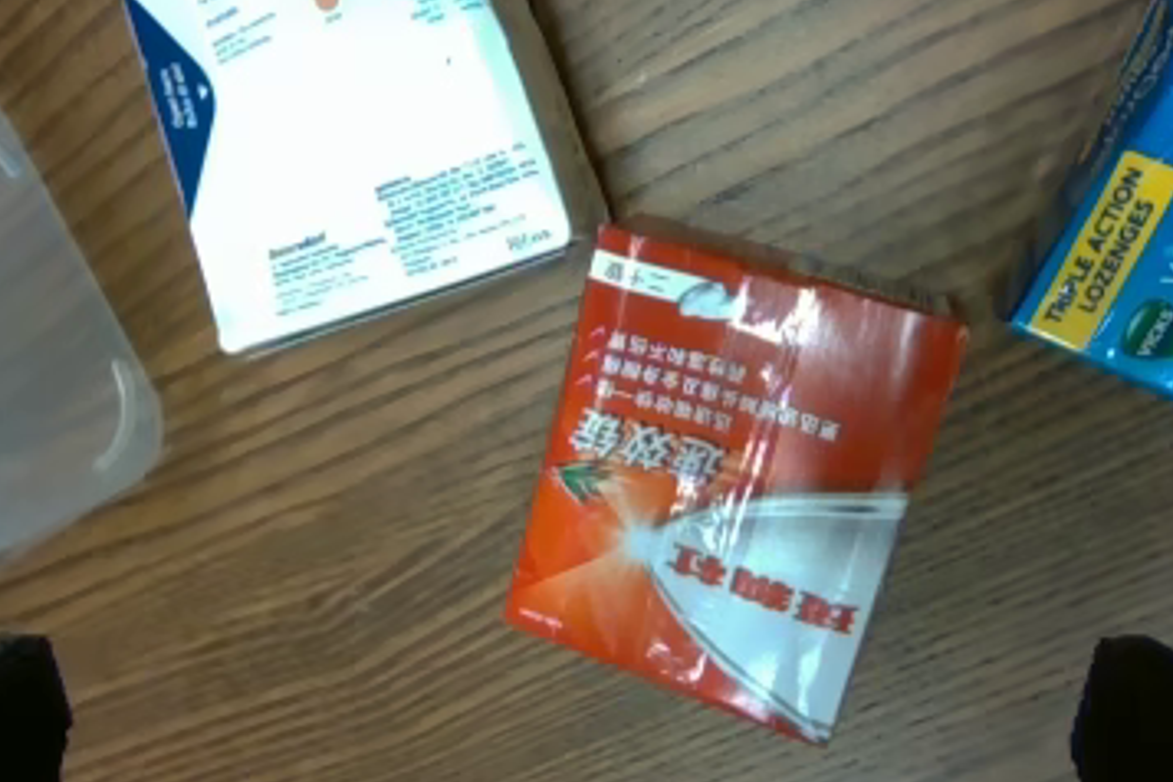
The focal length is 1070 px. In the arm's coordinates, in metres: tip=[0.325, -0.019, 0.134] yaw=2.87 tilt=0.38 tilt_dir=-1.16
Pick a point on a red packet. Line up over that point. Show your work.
Red packet: pixel (757, 379)
Spot straight below the gripper: (707, 411)
Gap right in the picture ≈ 0.009 m
Gap up in the picture ≈ 0.007 m
Picture right, in the arm's axes = (cos(yaw), sin(yaw)) = (cos(2.87), sin(2.87)) = (-0.963, 0.268)
Picture up, in the arm's axes = (-sin(yaw), cos(yaw)) = (-0.268, -0.963)
Move = gap right × picture right + gap up × picture up = 0.009 × (-0.963, 0.268) + 0.007 × (-0.268, -0.963) = (-0.011, -0.004) m
New position = tip + move = (0.325, -0.019) + (-0.011, -0.004) = (0.314, -0.023) m
Distance to move = √((-0.011)² + (-0.004)²) = 0.012 m
Lined up before the move (within 0.02 m)? 0.012 < 0.02, so yes
